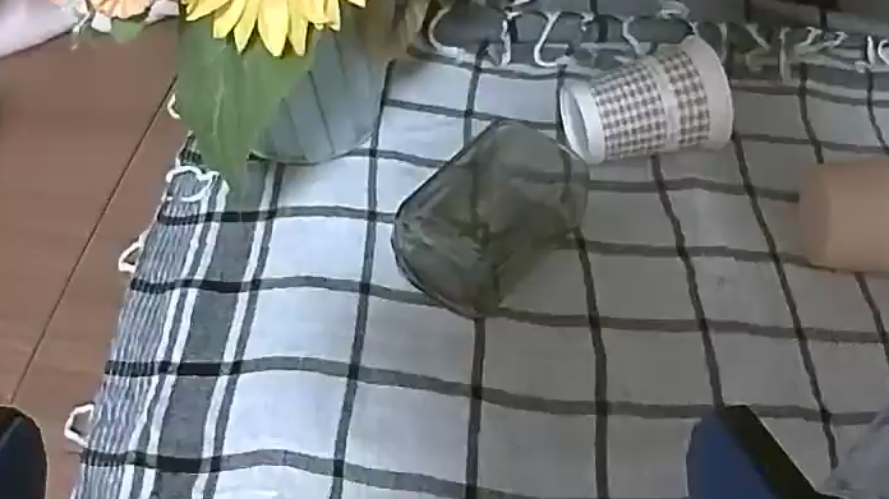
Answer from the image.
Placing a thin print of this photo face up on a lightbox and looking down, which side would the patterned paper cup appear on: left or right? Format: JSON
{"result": "right"}

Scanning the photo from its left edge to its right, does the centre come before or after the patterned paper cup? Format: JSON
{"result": "before"}

